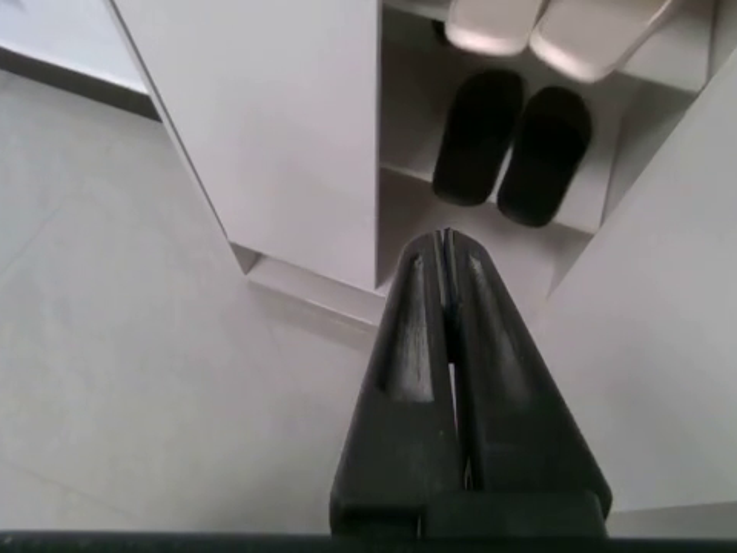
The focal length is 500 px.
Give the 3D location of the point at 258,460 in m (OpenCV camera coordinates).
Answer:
(-0.191, 0.320, 0.892)

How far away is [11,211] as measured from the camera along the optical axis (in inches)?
44.22

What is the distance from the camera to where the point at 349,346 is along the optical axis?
0.94 meters

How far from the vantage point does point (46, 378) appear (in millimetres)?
968

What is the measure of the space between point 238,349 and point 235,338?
0.02 meters

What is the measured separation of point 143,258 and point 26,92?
20.52 inches

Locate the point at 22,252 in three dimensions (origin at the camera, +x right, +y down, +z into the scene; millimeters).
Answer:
(-706, -49, 1077)

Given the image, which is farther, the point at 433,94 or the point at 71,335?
the point at 71,335

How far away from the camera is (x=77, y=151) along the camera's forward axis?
1152 millimetres

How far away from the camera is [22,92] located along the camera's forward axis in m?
1.20

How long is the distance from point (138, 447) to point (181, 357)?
17.0cm

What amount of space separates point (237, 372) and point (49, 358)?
354 millimetres

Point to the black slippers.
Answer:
(544, 158)

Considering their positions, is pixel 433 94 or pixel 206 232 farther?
pixel 206 232

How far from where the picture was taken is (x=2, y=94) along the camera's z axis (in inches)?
47.26

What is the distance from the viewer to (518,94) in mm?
669

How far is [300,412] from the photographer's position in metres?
0.91
